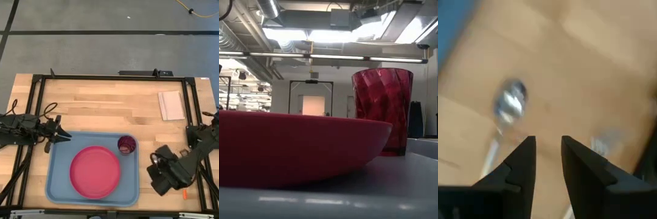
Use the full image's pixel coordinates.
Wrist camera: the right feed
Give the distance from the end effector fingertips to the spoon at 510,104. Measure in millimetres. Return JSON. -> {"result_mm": 142}
